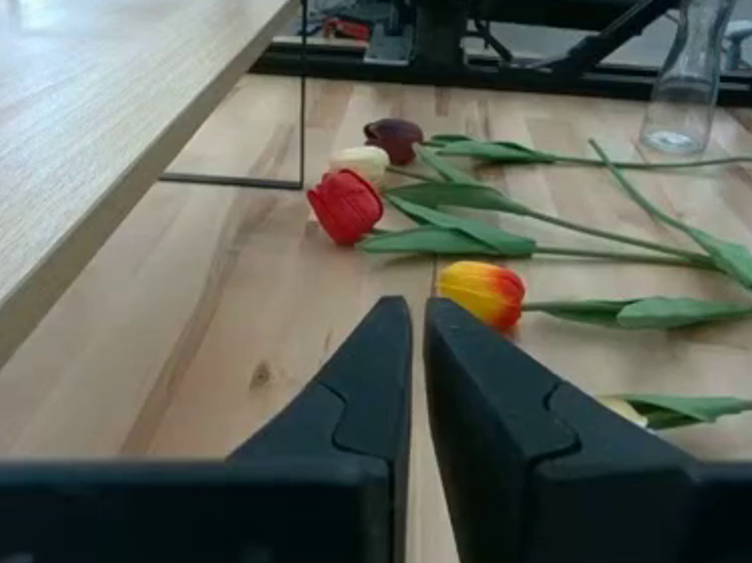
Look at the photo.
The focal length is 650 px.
Input: Which half of the picture (right or left) would you mask so that the long leaf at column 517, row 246 stays visible?
(1) left
(2) right
Output: 1
Input: Which side of the image centre is crowded by the long leaf, right or left?
(1) left
(2) right
Output: 2
